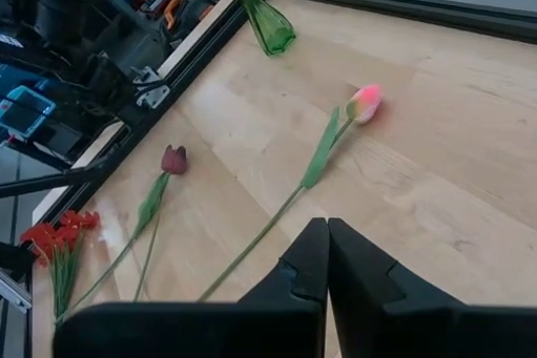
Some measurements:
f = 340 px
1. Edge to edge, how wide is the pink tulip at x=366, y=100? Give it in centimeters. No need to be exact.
3 cm.
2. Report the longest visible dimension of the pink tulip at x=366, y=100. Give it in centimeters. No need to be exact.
4 cm.
